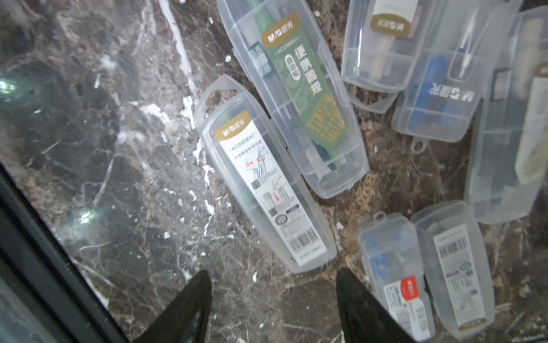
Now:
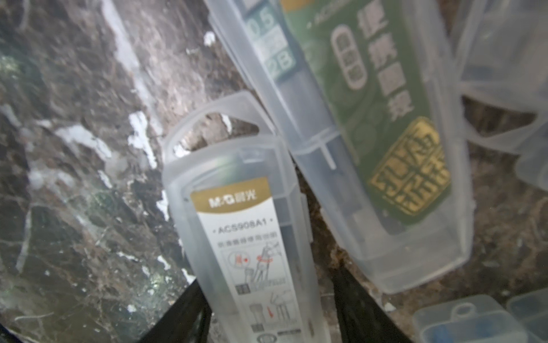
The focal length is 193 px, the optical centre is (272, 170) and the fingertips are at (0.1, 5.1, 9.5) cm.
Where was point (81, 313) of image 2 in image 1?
[130, 241]
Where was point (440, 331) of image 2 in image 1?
[370, 237]
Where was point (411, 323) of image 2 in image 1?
[356, 239]
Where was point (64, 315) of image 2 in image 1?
[117, 243]
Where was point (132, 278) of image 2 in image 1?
[170, 208]
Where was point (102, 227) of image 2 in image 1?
[156, 170]
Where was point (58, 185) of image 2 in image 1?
[134, 141]
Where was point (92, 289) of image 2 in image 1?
[141, 219]
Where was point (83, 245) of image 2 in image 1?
[142, 183]
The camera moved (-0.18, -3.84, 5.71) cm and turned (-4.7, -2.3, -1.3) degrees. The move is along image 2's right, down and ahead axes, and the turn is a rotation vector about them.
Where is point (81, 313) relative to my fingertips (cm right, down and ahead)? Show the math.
Match in image 1: (130, 241)
Lens distortion: small
With the camera's turn undone = (130, 241) rotated by (4.7, 2.3, 1.3) degrees = (144, 219)
Disparity in y = 219 - 313 = -94 px
Pixels from centre = 219 - 170 = 49 px
Depth = (focal length * move down - pixels from centre * move ahead) / disparity = (193 * (-3.84) - 49 * 5.71) / (-94) = (-741.12 - 279.79) / (-94) = -1020.91 / (-94) = 10.9 cm
Right of the camera ~ -10.9 cm
Down from the camera ~ 7.6 cm
Offset = (right, down, depth) - fingertips = (-10.9, 7.6, 10.9) - (0.1, 5.1, 9.5) = (-11.0, 2.5, 1.4) cm
Would the fingertips close on that exact spot? no
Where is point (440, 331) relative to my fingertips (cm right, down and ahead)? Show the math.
Match in image 1: (370, 237)
Lens distortion: small
With the camera's turn undone = (370, 237) rotated by (4.7, 2.3, 1.3) degrees = (376, 223)
Disparity in y = 223 - 331 = -108 px
Pixels from centre = 223 - 170 = 53 px
Depth = (focal length * move down - pixels from centre * move ahead) / disparity = (193 * (-3.84) - 53 * 5.71) / (-108) = (-741.12 - 302.63) / (-108) = -1043.75 / (-108) = 9.7 cm
Right of the camera ~ 8.5 cm
Down from the camera ~ 7.6 cm
Offset = (right, down, depth) - fingertips = (8.5, 7.6, 9.7) - (0.1, 5.1, 9.5) = (8.4, 2.5, 0.2) cm
Would the fingertips close on that exact spot? no
